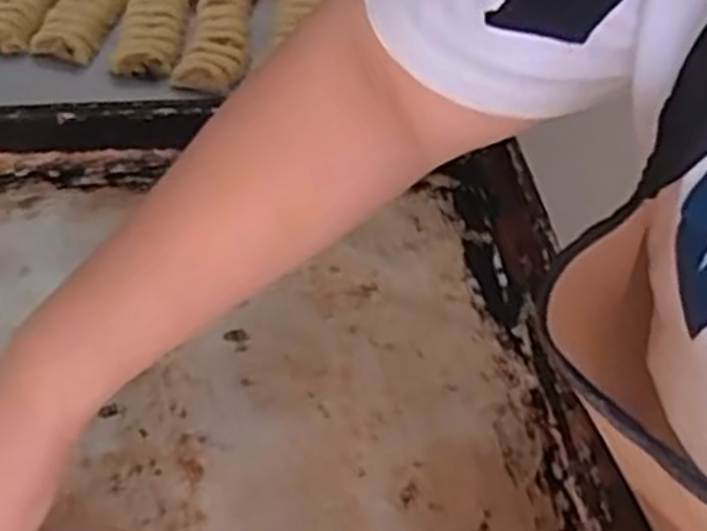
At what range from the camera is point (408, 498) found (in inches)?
19.90

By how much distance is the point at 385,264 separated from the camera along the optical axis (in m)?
0.576

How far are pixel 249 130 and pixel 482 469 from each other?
233 mm

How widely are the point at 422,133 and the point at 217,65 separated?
1.158ft

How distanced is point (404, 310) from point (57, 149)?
0.237 m

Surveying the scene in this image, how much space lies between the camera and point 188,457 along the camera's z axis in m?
0.500

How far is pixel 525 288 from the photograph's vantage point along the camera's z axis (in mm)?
570

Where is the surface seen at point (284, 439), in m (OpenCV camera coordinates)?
(-0.038, 0.091, 0.513)

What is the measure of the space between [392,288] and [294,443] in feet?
0.373

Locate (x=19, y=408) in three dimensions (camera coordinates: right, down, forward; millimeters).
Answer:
(-140, 59, 390)

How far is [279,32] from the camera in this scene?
29.70 inches

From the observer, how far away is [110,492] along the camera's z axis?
484 mm

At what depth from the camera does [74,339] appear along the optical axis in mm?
390

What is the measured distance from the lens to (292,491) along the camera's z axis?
50.0 cm

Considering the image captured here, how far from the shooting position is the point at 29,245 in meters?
0.547

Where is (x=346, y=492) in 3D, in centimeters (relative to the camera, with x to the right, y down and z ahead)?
(-0.5, 11.5, 50.3)

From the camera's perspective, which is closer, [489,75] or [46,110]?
[489,75]

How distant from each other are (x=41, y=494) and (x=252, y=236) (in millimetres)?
139

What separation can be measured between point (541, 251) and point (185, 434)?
0.751 feet
